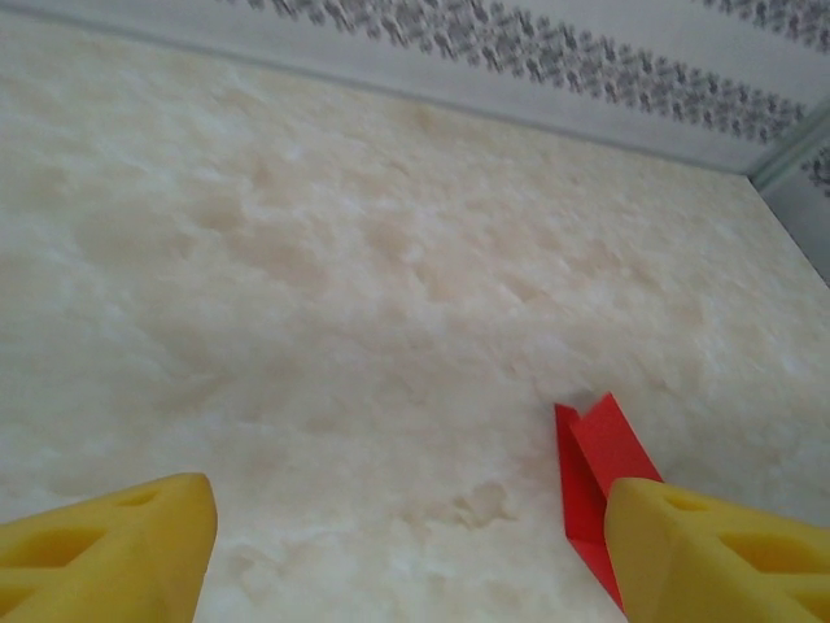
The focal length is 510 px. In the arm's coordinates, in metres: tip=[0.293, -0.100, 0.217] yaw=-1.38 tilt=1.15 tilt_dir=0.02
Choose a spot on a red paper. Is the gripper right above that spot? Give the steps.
Red paper: at (601, 451)
Going straight down, the gripper lands: below the picture
Gap right in the picture ~ 0.215 m
Gap up in the picture ~ 0.117 m
Picture right, in the arm's axes = (cos(yaw), sin(yaw)) = (cos(-1.38), sin(-1.38)) = (0.190, -0.982)
Picture up, in the arm's axes = (-sin(yaw), cos(yaw)) = (0.982, 0.190)
Move = gap right * picture right + gap up * picture up = 0.215 * (0.190, -0.982) + 0.117 * (0.982, 0.190) = (0.156, -0.189) m
Goal = tip + move = (0.293, -0.100) + (0.156, -0.189) = (0.449, -0.289) m
Length of the move = sqrt(0.156**2 + (-0.189)**2) = 0.245 m
Lined up (within 0.02 m)? 0.245 >= 0.02, so no
